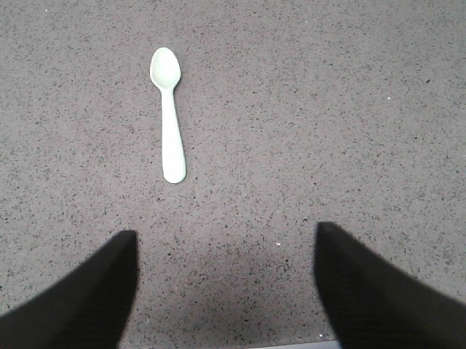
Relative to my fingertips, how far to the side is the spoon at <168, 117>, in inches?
2.1 inches to the left

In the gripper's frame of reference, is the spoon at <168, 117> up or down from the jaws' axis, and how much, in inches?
0.9 inches down

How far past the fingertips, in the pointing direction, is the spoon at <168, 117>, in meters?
0.253 meters

